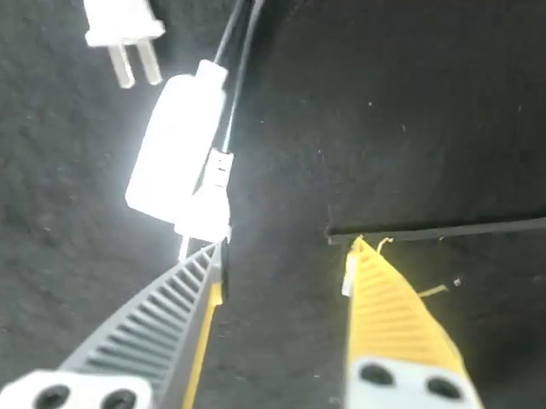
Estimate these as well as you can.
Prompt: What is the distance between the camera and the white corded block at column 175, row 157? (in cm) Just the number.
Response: 13

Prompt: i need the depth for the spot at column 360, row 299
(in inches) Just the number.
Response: 4

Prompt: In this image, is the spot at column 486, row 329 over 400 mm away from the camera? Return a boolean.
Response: false

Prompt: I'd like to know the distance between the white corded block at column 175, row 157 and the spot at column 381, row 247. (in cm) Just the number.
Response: 11

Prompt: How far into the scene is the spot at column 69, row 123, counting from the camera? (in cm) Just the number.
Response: 16

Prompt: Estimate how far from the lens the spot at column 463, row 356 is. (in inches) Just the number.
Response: 8

